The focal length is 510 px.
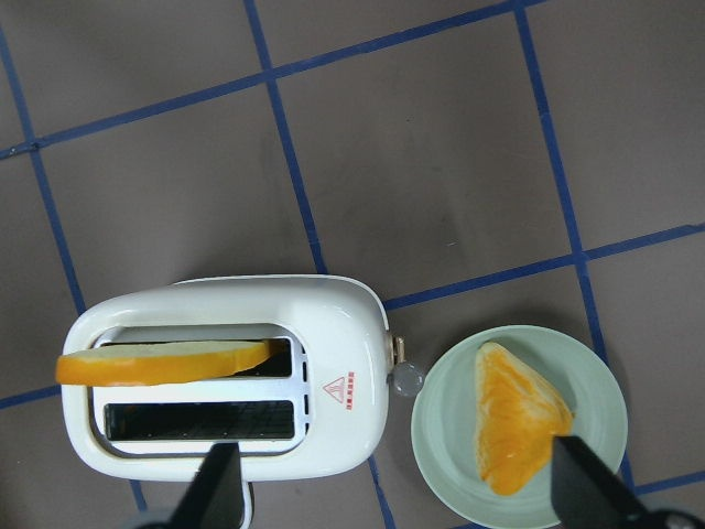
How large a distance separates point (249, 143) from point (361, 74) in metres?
0.124

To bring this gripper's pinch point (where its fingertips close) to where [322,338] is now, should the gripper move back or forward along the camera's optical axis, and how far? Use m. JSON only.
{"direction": "forward", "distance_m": 0.175}

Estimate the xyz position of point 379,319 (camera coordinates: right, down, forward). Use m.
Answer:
(0.019, 0.043, 0.402)

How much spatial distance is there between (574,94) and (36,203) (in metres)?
0.525

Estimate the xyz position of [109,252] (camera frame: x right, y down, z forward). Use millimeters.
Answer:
(-242, -12, 505)

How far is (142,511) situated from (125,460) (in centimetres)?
23.2

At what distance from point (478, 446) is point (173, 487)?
12.26 inches

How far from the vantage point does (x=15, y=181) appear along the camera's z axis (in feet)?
1.652

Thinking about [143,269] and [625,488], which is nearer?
[625,488]

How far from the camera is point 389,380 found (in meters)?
0.360

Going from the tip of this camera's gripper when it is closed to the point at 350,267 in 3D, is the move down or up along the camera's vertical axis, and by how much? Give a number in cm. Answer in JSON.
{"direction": "up", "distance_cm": 5.5}

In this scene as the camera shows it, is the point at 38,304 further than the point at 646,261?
Yes

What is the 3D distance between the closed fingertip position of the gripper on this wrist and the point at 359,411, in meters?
0.178

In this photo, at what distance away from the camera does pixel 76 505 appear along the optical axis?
0.534 meters

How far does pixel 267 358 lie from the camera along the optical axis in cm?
34.9

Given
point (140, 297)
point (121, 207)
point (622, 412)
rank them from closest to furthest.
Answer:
point (140, 297) → point (622, 412) → point (121, 207)

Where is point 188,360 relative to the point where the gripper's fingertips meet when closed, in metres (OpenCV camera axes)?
(-0.098, -0.008, 0.106)

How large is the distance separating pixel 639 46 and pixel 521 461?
0.389m

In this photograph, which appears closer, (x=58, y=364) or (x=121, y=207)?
(x=58, y=364)

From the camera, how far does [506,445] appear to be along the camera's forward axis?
1.487 ft

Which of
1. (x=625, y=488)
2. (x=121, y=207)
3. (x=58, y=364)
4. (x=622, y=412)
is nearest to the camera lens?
(x=625, y=488)

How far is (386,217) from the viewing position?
489 millimetres

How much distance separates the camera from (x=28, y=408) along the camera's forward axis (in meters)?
0.527

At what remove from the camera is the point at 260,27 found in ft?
1.570

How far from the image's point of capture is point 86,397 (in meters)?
0.348

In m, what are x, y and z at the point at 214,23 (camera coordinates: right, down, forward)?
(-0.132, -0.226, 0.480)

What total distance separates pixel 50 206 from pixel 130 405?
0.255 meters
